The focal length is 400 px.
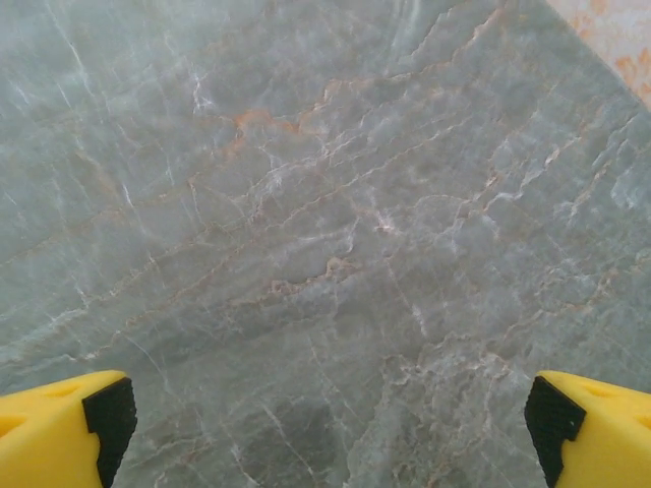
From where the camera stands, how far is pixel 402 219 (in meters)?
0.168

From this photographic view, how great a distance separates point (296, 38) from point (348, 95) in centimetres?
4.8

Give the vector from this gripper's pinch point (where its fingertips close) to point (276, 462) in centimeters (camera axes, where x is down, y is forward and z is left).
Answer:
(3.4, 3.0, 1.7)

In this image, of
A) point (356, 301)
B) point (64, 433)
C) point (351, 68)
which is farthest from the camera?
point (351, 68)

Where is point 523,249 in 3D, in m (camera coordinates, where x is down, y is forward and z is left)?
(0.004, 0.166, -0.081)

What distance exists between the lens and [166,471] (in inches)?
4.71

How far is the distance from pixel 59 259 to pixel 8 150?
59mm

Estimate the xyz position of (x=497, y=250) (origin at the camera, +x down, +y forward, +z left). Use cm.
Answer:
(0.4, 16.5, -7.0)

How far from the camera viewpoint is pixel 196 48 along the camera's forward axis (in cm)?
20.2

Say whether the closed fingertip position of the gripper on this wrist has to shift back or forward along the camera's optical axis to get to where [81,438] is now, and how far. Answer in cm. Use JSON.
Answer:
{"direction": "back", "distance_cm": 1.8}

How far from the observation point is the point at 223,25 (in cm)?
21.2

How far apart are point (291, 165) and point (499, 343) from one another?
0.363ft

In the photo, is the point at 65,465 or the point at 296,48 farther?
the point at 296,48

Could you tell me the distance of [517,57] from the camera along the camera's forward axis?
0.729ft

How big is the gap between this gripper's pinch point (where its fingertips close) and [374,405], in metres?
0.047

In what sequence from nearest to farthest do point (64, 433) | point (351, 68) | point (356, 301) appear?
1. point (64, 433)
2. point (356, 301)
3. point (351, 68)

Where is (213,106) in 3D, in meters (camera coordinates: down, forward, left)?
(-0.063, 0.186, 0.055)

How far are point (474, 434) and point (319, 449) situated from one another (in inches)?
2.05

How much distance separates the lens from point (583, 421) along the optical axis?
0.075 meters

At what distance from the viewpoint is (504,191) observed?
179mm

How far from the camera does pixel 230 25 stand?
0.212 m

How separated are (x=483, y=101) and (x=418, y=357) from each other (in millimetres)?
138

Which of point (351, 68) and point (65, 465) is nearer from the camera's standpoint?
point (65, 465)

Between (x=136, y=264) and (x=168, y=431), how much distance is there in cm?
6.0

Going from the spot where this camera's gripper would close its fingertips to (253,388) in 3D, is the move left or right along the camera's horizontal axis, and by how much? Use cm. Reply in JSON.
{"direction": "left", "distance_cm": 2.6}

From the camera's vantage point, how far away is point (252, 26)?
0.700 ft
